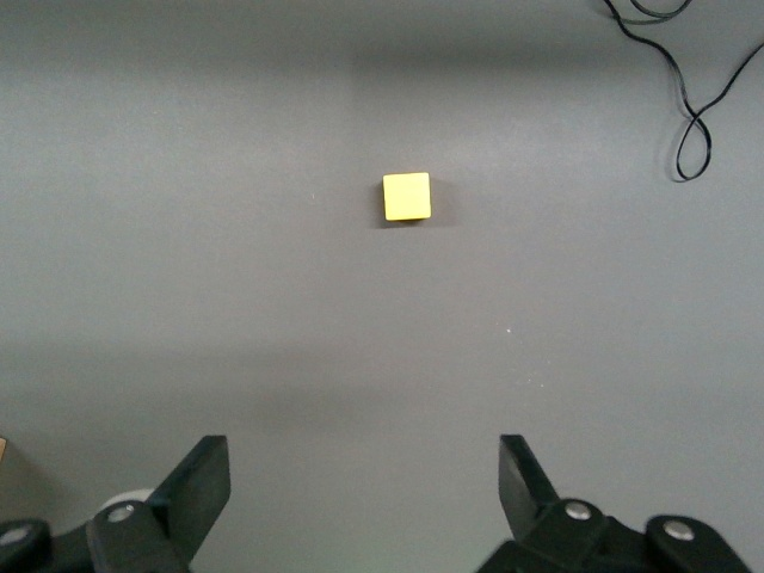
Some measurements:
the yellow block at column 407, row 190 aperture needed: 1.9 inches.
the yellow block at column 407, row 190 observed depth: 20.2 inches.
